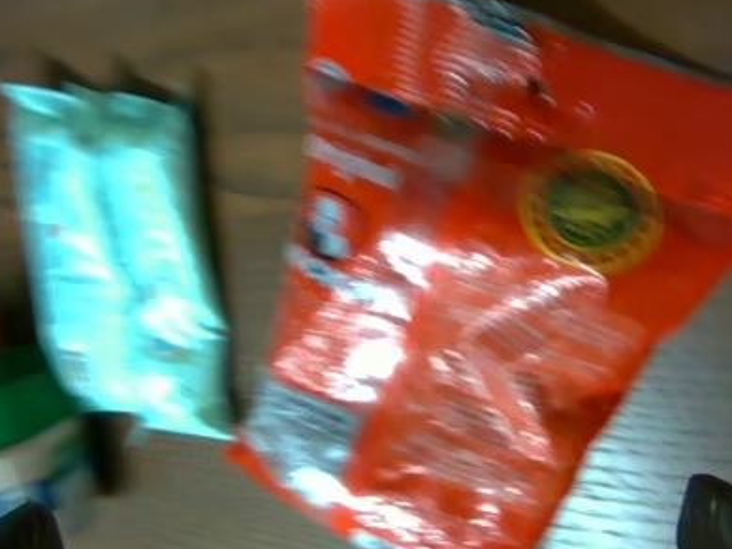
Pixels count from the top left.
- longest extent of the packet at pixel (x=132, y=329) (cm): 12.4
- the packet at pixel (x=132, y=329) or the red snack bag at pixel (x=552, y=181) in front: red snack bag
